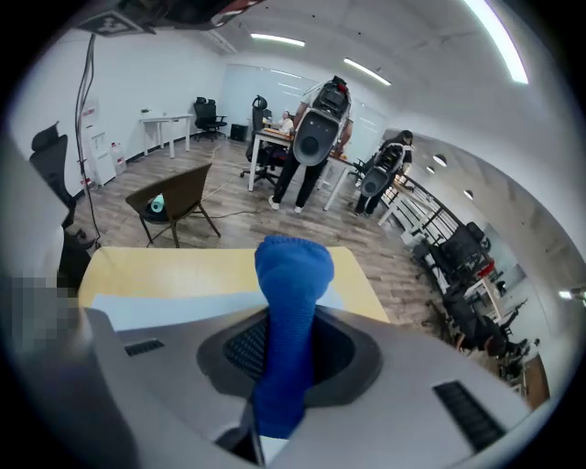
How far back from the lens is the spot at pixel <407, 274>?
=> Looks like 1.6 m.
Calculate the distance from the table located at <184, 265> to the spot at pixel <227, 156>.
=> The distance is about 3.1 m.
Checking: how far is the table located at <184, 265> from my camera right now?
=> 0.2 m or so.
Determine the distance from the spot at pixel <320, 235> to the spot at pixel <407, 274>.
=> ~1.4 m
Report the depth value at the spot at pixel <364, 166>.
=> Close to 4.1 m.
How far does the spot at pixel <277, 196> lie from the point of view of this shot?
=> Around 1.6 m.
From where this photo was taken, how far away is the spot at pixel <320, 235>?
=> Around 1.6 m.
